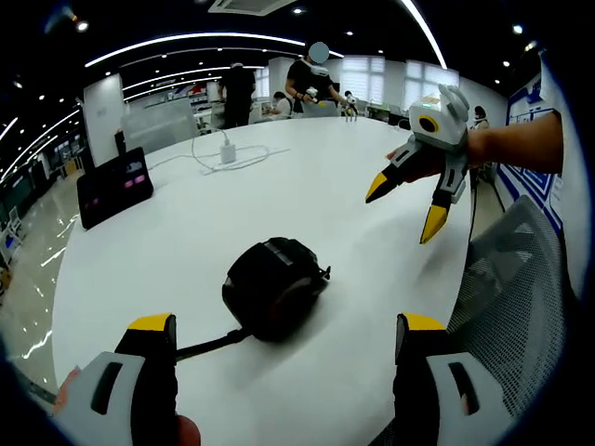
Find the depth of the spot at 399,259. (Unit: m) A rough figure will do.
0.25
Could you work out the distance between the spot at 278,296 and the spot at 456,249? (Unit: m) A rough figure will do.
0.32
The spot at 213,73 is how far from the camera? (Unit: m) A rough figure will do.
4.59
